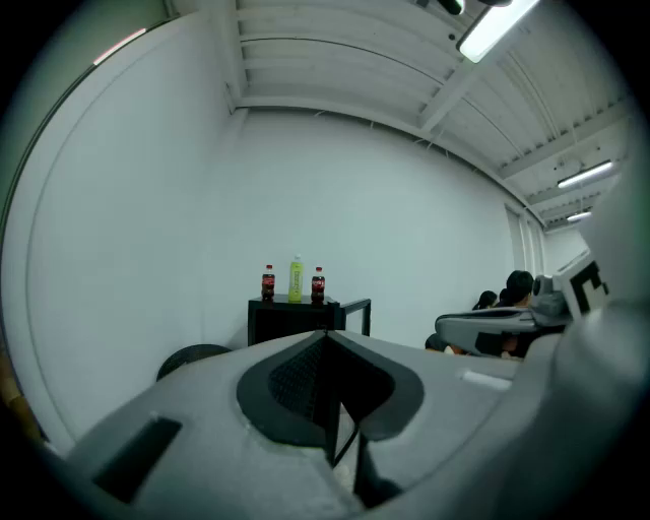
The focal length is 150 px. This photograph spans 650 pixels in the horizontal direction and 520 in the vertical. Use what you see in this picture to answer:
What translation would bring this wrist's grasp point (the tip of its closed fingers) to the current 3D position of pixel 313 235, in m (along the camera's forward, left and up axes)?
(0.992, 0.093, 0.216)

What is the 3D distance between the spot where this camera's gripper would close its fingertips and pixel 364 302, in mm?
773

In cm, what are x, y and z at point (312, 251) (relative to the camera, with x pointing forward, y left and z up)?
(108.8, 9.1, 4.3)

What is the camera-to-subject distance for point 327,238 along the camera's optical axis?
111.7cm

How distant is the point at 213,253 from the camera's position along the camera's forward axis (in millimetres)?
958

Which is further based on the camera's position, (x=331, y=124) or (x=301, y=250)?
(x=331, y=124)

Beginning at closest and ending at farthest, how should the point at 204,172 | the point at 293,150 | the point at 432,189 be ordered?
the point at 204,172 < the point at 293,150 < the point at 432,189

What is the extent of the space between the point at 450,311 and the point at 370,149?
181.0 cm

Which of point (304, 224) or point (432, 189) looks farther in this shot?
point (432, 189)

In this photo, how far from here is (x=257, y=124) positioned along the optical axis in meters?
1.12

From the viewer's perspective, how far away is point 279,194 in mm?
1091

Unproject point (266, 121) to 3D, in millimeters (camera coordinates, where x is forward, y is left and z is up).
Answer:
(1143, 566, 1322)

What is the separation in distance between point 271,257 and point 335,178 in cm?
81.7

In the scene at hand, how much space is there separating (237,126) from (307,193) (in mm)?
989

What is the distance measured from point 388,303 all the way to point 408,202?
938 mm

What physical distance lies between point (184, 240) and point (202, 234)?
0.15 meters

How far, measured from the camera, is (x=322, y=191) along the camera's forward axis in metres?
1.15

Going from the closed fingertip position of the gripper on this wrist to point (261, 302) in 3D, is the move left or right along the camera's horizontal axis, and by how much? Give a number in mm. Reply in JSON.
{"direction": "left", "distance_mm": 282}

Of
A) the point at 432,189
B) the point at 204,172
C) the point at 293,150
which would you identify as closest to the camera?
the point at 204,172

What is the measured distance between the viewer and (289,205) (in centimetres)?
109.5

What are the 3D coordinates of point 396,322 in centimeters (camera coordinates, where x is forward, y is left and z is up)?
(114.5, -59.1, -53.9)

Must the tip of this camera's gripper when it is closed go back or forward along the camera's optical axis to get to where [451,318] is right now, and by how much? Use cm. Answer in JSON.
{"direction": "forward", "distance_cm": 2.3}

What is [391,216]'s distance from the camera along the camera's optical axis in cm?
123.8

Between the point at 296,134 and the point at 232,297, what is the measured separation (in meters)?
1.47

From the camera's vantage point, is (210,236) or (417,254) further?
(417,254)

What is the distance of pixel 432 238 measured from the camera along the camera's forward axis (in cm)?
130.0

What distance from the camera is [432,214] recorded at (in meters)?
1.33
